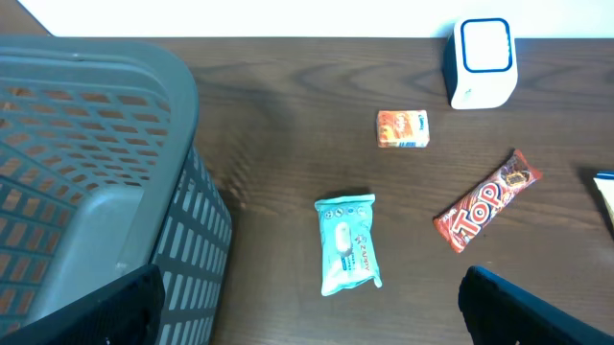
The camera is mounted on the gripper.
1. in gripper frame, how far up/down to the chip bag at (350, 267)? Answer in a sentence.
Shift 20.8 centimetres down.
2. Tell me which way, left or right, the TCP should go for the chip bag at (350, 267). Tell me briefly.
Right, judging by the image.
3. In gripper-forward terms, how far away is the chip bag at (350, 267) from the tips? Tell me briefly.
22.9 centimetres from the fingertips.
